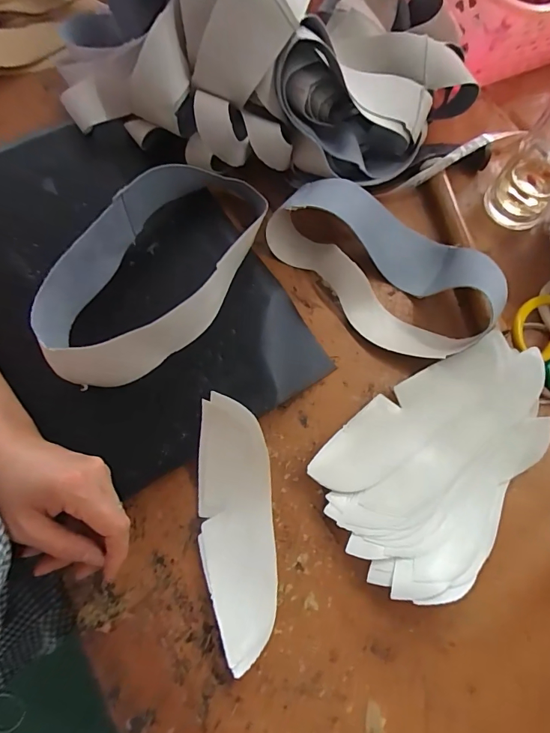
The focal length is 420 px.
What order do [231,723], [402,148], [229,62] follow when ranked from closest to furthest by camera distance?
[231,723], [229,62], [402,148]

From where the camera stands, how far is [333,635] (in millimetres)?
342

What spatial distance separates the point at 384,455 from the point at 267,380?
0.421 ft

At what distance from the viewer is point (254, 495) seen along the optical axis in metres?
0.363

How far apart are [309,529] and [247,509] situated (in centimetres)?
5.8

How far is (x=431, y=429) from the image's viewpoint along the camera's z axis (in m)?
0.396

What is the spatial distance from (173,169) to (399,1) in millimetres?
387

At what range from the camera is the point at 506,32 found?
458 mm

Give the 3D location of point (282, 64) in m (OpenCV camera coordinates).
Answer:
(0.007, -0.286, 0.396)

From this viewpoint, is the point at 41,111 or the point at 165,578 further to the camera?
the point at 41,111

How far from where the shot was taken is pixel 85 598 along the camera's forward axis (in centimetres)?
34.1

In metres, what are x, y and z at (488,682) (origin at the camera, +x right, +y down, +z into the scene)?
(0.171, 0.254, 0.337)

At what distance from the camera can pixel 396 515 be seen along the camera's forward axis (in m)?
0.364

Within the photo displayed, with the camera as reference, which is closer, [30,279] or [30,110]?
[30,279]

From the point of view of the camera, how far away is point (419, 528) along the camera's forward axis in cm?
36.0

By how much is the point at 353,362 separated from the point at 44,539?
302mm

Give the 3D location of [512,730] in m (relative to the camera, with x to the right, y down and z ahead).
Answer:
(0.185, 0.284, 0.327)

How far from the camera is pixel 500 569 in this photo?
0.367 metres

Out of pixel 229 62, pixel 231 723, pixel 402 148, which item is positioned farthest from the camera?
pixel 402 148

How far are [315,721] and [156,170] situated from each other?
1.588 ft

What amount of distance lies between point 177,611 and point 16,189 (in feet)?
1.448

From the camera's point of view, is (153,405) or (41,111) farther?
(41,111)

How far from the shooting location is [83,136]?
466mm
